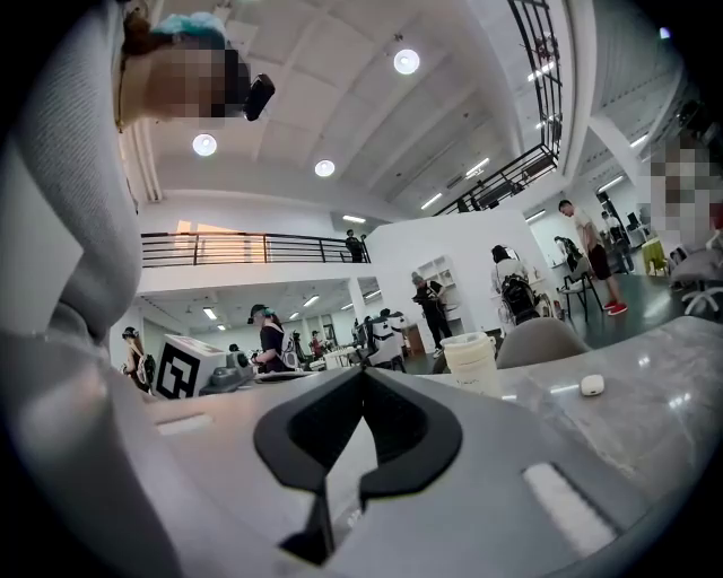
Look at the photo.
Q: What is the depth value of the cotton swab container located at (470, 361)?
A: ~24.8 cm
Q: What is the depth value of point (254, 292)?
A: ~386.7 cm
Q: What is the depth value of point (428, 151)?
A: ~501.9 cm
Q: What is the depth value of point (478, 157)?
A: ~523.9 cm
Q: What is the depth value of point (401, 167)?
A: ~556.7 cm
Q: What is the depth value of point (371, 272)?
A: ~506.2 cm
